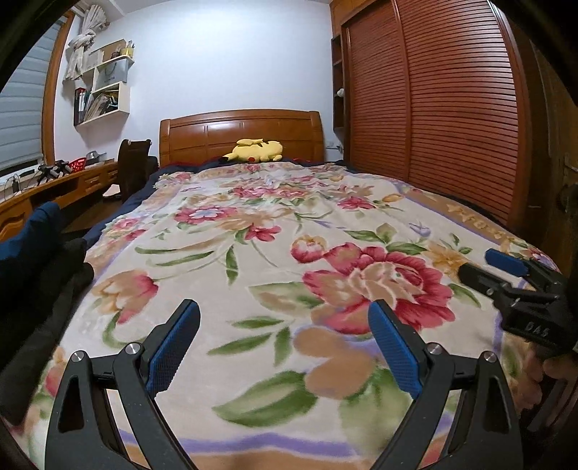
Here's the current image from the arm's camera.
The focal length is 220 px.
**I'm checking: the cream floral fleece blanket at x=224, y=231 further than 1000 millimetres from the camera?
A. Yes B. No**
B

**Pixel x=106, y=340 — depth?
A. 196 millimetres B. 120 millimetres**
A

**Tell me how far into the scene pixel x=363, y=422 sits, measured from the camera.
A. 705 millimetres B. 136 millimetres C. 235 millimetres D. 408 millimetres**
B

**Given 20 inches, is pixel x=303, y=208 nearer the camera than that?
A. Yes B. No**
B

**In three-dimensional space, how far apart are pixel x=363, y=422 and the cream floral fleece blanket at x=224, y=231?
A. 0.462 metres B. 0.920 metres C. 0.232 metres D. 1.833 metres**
A

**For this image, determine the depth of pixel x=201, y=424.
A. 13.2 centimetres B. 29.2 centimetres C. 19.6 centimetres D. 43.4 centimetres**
A

